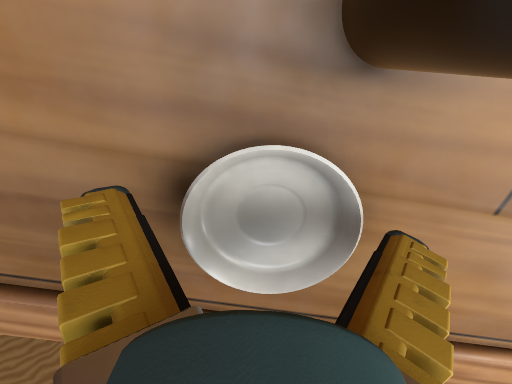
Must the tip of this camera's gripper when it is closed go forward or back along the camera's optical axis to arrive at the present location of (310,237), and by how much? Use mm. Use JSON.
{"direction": "forward", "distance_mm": 53}

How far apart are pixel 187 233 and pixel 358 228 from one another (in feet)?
0.339

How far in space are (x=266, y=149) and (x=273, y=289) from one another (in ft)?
0.342

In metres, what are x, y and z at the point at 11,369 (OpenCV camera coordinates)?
(-0.421, 0.305, 0.420)

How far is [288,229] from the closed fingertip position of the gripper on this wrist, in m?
0.058

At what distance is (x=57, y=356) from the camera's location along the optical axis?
44.7cm

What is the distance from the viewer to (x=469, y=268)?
0.193 meters

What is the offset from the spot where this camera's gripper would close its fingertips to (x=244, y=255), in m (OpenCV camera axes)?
(-0.009, 0.026, 0.061)

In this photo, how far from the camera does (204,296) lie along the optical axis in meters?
0.215

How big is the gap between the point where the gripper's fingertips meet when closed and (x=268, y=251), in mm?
65

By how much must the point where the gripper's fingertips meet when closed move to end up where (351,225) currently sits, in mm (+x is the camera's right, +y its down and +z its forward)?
(58, 0, 32)

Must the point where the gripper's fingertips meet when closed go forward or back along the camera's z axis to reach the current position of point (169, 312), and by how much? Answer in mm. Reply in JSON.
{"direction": "back", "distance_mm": 58}

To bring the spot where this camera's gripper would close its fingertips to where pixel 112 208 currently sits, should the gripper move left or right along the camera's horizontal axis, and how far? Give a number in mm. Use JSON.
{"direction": "left", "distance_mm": 53}

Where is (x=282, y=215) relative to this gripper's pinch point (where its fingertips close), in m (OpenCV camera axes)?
(0.017, -0.005, 0.047)

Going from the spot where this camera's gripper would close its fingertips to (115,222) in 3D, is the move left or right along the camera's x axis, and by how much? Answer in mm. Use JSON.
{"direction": "left", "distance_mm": 48}

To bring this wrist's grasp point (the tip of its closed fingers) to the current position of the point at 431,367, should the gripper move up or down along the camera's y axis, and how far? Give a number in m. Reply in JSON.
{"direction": "down", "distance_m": 0.022}

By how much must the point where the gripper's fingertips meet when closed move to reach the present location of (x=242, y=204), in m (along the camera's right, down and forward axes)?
(-0.010, -0.012, 0.044)

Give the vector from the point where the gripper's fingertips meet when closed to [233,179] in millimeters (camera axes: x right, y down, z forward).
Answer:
(-14, -28, 32)

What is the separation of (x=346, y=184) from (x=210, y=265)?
0.335 feet

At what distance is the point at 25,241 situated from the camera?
0.618 feet
